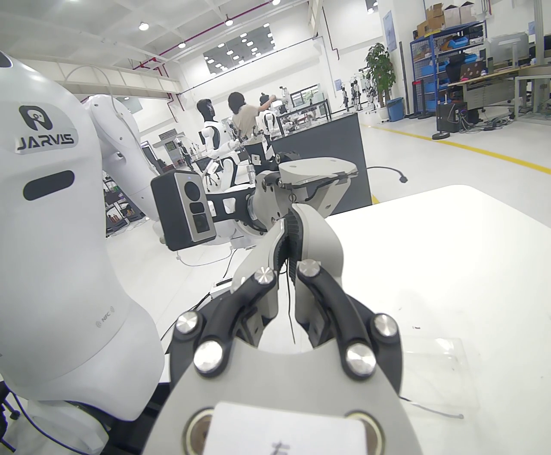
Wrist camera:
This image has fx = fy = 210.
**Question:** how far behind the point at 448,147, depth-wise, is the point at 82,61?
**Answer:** 1.4 m

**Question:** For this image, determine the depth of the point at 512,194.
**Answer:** 1.6 m

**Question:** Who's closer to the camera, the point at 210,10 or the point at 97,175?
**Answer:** the point at 97,175

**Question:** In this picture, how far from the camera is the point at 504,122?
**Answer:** 2.8 m

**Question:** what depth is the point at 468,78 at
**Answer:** 2.9 m

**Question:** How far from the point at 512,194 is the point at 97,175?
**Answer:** 2.5 m

